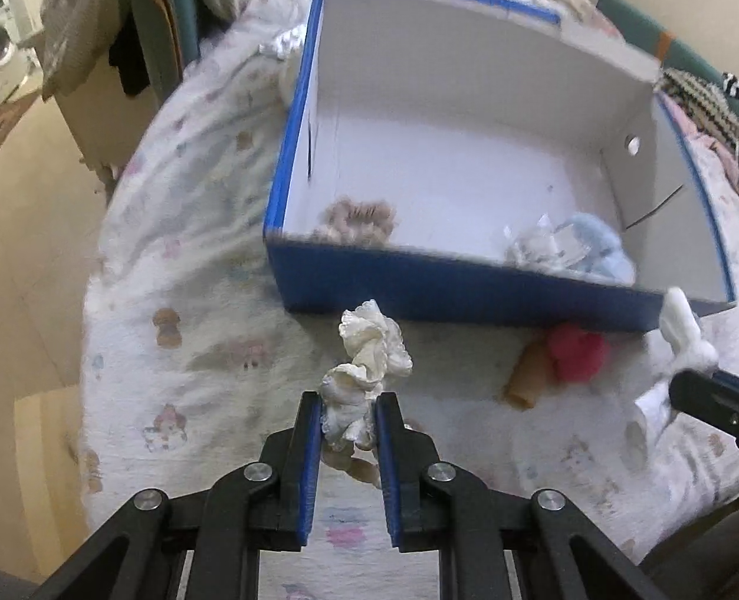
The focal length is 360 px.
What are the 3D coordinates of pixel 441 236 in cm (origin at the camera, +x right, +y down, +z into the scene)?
(5.7, -5.0, 27.9)

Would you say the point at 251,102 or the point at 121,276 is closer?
the point at 121,276

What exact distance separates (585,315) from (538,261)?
0.07 metres

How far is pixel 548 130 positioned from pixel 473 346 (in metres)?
0.26

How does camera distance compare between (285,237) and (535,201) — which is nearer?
(285,237)

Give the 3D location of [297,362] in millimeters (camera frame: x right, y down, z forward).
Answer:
(-45, 39, 224)

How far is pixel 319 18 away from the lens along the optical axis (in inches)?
7.93

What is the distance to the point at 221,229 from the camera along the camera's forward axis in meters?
0.27

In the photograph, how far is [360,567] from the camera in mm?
166

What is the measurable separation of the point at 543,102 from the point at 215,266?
34.0 cm

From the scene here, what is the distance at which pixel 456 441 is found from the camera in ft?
0.70

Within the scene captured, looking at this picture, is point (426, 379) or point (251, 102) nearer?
point (426, 379)

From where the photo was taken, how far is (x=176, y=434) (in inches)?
7.49

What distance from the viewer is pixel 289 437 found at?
0.314ft

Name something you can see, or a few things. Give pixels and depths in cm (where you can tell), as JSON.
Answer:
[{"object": "blue box", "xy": [412, 283], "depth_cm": 17.5}, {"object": "chair", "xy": [146, 23]}, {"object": "beige scrunchie", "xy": [358, 216], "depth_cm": 26.1}, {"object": "plastic packet", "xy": [541, 244], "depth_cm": 26.8}, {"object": "cream ruffled scrunchie", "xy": [369, 353], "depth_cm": 12.5}, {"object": "patterned white sheet", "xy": [187, 319], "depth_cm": 22.5}]

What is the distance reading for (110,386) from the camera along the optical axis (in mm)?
191

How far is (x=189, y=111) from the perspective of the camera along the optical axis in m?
0.32

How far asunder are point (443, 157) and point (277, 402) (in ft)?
0.81
